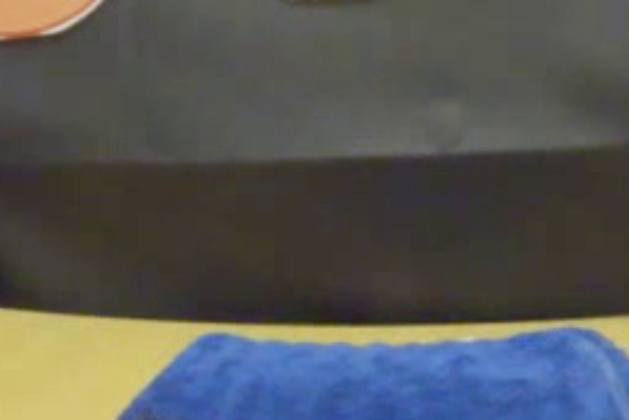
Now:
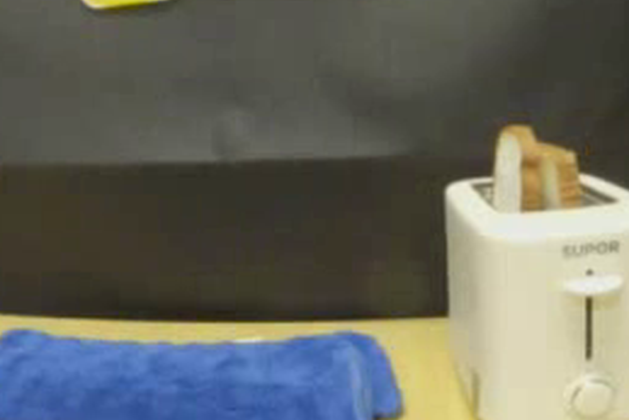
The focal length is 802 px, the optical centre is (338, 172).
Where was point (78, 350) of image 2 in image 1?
[288, 354]
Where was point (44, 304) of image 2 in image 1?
[232, 308]
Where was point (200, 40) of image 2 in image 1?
[406, 31]
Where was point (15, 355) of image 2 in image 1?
[219, 360]
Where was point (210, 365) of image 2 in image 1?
[440, 364]
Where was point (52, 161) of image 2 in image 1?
[248, 157]
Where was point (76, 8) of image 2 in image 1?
out of view
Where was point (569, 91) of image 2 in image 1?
out of view
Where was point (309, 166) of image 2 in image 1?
[529, 158]
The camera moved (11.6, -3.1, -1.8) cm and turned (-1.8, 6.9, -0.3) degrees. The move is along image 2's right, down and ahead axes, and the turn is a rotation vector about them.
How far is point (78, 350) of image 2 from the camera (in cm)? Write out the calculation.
Same point in image 1: (288, 354)
Lens distortion: too large to triangulate
Estimated depth ≈ 70.4 cm
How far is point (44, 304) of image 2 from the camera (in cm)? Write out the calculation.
Same point in image 1: (232, 308)
Lens distortion: too large to triangulate
Estimated depth ≈ 87.2 cm
